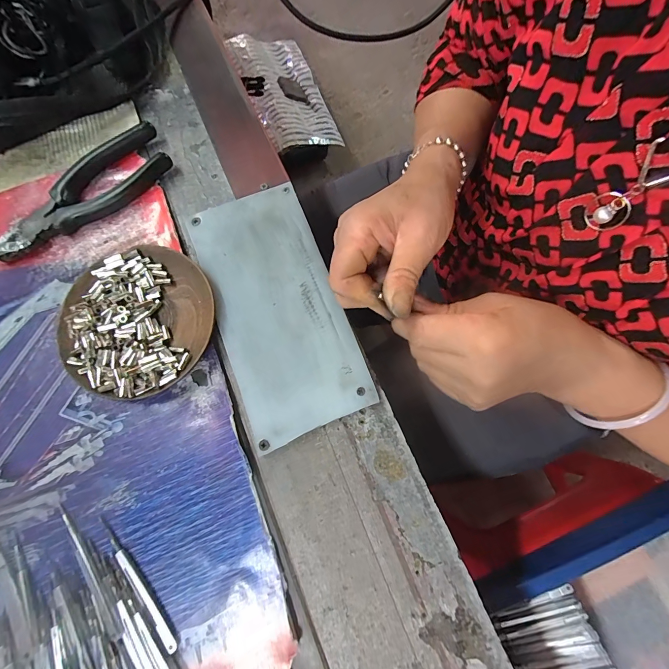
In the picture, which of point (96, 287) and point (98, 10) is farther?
point (98, 10)

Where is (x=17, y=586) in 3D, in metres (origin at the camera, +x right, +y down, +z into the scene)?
(-0.206, 0.163, 0.214)

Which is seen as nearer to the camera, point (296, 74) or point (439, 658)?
point (439, 658)

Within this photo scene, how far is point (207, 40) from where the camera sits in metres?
0.352

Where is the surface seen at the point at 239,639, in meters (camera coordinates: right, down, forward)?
(-0.060, 0.191, 0.211)

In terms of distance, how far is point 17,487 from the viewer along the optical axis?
234 millimetres

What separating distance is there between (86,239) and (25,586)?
0.835 feet

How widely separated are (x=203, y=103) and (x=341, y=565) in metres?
0.401

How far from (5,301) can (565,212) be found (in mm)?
421

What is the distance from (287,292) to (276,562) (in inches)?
7.39

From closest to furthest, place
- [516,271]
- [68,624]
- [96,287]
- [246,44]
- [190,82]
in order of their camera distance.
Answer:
[68,624]
[96,287]
[516,271]
[190,82]
[246,44]

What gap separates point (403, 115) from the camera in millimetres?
1116

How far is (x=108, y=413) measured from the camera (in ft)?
0.816

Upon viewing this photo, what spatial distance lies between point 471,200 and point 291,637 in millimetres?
356

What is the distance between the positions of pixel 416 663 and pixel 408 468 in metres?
0.112

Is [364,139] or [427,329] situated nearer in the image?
[427,329]

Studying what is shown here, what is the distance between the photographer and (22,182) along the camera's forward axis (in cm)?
30.2

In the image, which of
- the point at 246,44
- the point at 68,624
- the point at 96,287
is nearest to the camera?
the point at 68,624

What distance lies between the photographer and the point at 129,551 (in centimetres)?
22.4

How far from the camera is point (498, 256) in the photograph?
0.301 m

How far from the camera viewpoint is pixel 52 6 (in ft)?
0.942

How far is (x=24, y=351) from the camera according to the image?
0.851 ft

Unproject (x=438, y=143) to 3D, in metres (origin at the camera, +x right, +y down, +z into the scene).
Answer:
(0.077, -0.143, 0.261)
